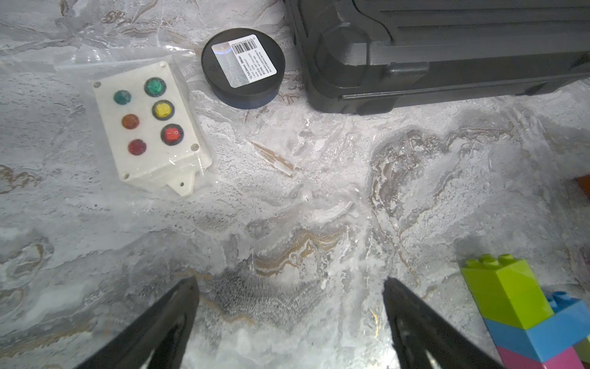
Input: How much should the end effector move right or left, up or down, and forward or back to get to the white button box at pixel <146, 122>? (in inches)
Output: You'd move 4.3 in left, 2.0 in up and 3.7 in forward.
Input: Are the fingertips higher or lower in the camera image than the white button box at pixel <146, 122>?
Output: The fingertips are lower in the camera image.
